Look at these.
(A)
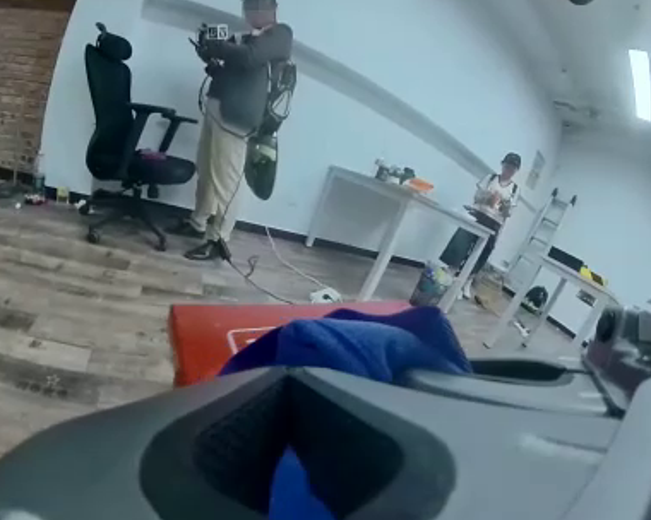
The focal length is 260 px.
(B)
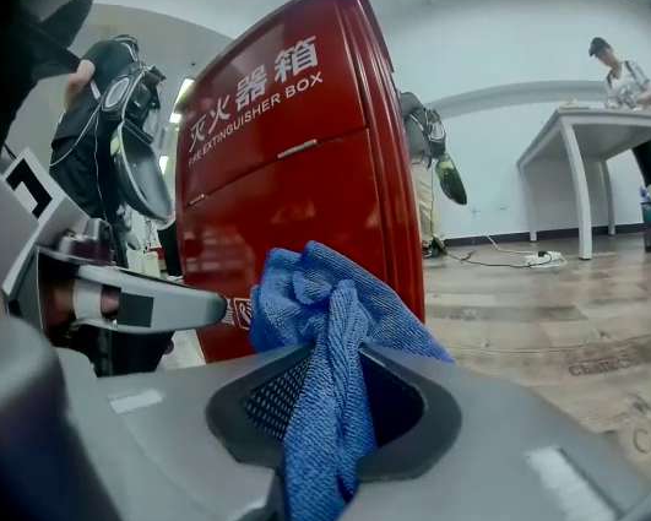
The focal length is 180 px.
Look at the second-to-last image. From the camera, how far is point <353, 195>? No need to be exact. Along the camera's viewing axis, point <353, 195> is 226 cm out.
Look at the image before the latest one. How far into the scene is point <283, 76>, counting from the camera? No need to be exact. The camera's distance to point <283, 76> comes out to 116 cm.
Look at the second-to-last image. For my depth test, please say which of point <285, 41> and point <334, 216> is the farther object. Comparing point <334, 216> and point <285, 41>, the more distant object is point <334, 216>.
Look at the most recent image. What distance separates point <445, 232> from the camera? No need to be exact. Looking through the camera, point <445, 232> is about 158 cm away.
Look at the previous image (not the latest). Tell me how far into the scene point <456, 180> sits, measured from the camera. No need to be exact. The camera is separated from point <456, 180> by 272 cm.
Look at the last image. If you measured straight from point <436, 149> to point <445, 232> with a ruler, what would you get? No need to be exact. The distance of point <436, 149> from point <445, 232> is about 80 cm.
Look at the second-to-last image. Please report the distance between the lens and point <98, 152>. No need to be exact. The camera's distance to point <98, 152> comes out to 90 cm.
